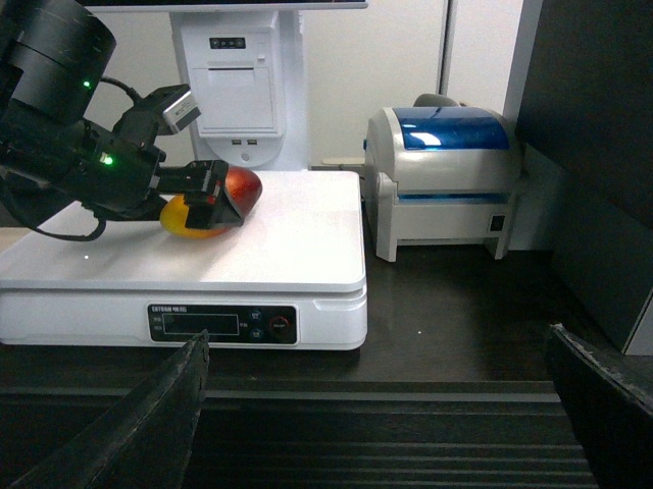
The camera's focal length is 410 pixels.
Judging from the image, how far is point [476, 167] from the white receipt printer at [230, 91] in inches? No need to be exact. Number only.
14
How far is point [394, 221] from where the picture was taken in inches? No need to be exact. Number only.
20
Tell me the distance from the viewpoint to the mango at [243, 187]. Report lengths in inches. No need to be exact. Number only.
17
